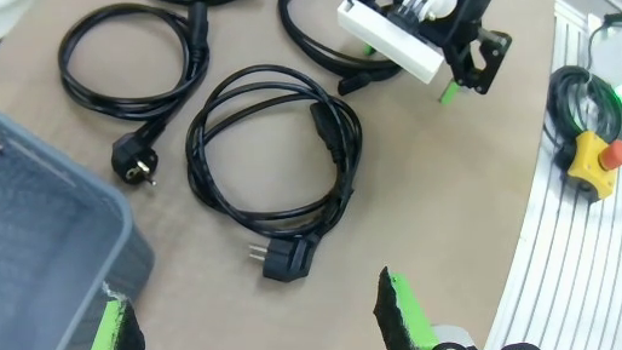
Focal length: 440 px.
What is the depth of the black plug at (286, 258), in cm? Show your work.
True size ≈ 3.4 cm
Edge pixels: (284, 238), (289, 280)
Size in pixels = sqrt((289 - 284)^2 + (280 - 238)^2) = 42 px
Depth = focal length * true size / size in pixels = 440 * 3.4 / 42 = 35.6 cm
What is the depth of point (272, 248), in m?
0.344
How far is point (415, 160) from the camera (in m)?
0.404
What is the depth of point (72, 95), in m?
0.396
